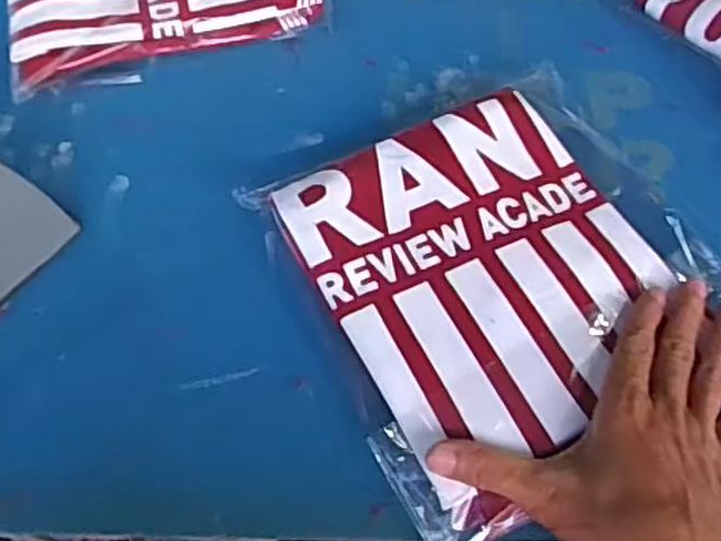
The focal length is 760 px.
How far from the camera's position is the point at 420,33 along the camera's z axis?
590 mm

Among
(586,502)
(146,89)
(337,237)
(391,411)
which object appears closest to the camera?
(586,502)

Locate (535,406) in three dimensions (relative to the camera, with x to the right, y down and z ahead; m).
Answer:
(0.096, 0.074, 0.416)

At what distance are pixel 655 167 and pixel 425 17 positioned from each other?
0.215 m

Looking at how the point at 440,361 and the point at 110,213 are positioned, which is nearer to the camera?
the point at 440,361

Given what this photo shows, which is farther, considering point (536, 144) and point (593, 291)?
point (536, 144)

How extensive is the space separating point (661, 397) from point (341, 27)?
0.363 metres

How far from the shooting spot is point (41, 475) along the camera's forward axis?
0.420m

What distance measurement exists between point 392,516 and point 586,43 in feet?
1.262

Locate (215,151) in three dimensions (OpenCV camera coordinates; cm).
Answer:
(-10.2, -8.4, 53.4)

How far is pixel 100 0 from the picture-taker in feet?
1.886

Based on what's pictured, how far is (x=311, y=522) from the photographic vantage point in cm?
41.6

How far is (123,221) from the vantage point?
49.6 cm

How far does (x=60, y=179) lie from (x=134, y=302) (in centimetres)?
11.4

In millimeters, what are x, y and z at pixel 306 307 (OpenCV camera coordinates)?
(-33, 22, 461)

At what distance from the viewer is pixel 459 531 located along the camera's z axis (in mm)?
402

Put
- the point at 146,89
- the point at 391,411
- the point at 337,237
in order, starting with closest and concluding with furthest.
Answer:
the point at 391,411
the point at 337,237
the point at 146,89

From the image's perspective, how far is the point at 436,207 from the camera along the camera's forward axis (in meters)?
0.478

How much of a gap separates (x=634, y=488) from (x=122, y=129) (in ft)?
1.332

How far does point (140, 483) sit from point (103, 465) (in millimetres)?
24

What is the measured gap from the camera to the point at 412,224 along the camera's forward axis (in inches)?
18.65

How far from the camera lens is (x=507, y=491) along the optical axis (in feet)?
1.288

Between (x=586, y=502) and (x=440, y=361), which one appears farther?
(x=440, y=361)
